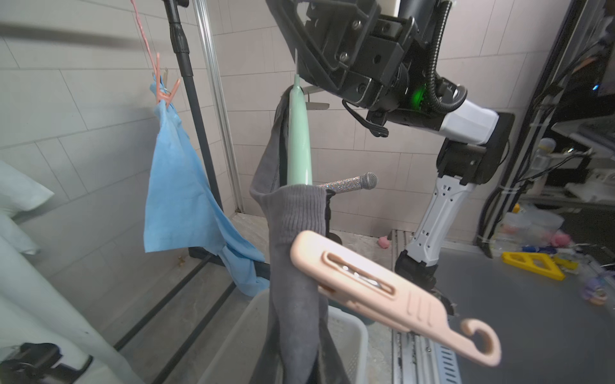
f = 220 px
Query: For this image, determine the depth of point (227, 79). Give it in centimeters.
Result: ~85 cm
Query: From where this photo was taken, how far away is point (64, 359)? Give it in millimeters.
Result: ~317 mm
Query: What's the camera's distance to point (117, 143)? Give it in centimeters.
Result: ~57 cm
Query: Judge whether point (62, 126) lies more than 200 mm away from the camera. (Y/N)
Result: Y
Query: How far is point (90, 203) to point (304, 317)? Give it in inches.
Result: ~27 in
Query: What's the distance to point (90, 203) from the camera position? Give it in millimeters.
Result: ~527 mm
